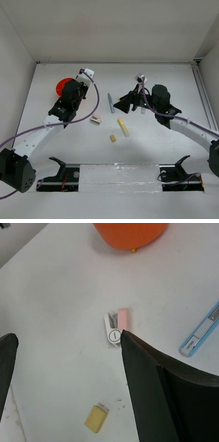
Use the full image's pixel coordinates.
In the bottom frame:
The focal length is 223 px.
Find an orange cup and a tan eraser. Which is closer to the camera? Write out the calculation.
Orange cup: pixel (132, 225), depth ≈ 38.5 cm
Tan eraser: pixel (96, 418), depth ≈ 33.1 cm
Compare the depths: 33.1 < 38.5
Closer to the camera: tan eraser
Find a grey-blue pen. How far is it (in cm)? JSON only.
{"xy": [215, 318], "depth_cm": 31.1}
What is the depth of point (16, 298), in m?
0.590
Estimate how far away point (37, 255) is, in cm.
63.0
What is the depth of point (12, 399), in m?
0.443
